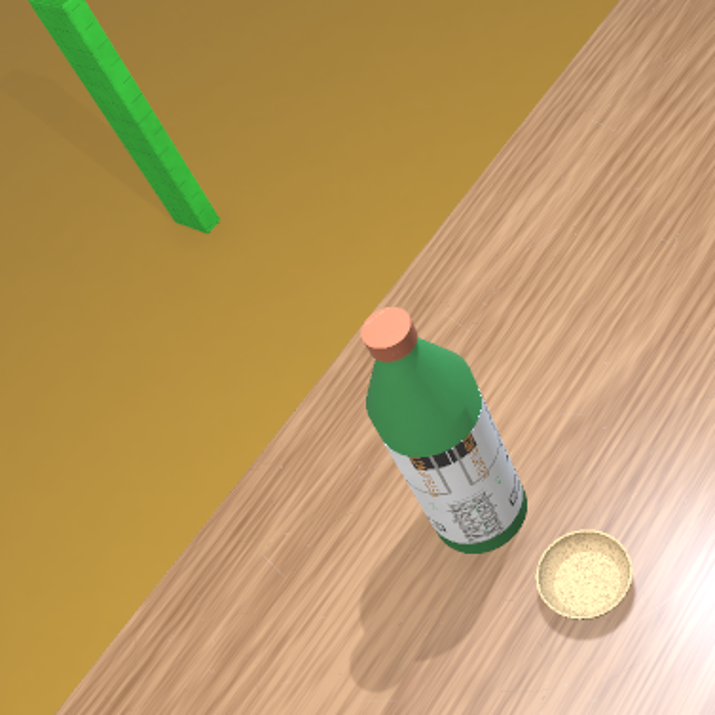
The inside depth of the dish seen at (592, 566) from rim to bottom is 1.2 centimeters.
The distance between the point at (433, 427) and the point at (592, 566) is 16.2 centimeters.
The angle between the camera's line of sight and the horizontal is 47 deg.
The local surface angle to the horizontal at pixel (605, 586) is 1 deg.
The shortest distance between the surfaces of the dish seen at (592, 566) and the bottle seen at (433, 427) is 3.3 centimeters.
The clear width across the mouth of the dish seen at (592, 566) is 6.0 centimeters.
